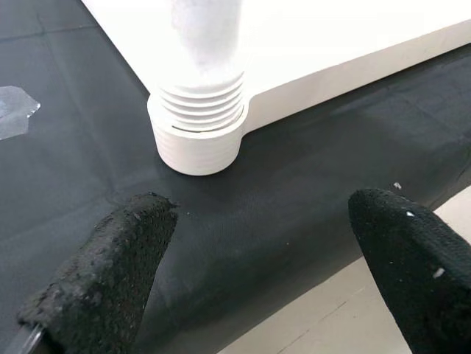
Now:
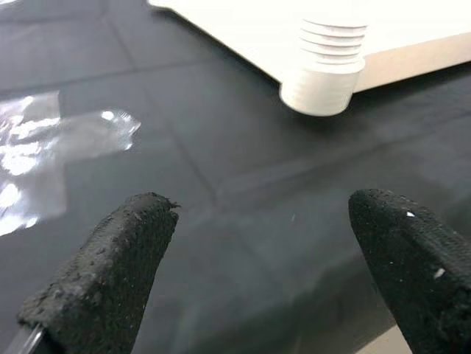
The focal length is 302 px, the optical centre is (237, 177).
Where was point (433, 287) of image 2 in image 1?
on the gripper
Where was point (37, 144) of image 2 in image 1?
out of view
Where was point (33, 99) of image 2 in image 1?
out of view
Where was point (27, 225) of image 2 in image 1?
out of view
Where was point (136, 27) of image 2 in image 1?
out of view
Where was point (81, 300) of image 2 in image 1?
on the gripper
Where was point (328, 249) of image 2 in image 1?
[239, 244]
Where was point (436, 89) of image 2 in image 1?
hidden
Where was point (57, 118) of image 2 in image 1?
out of view
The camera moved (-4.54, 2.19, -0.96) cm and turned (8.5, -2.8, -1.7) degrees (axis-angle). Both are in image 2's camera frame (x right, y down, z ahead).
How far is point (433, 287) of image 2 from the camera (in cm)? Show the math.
Match in image 1: it moves with the camera, so can't triangulate
Depth: about 6.4 cm
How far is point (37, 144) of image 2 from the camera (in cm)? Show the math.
Match in image 1: out of view, so can't triangulate
Depth: about 22.2 cm
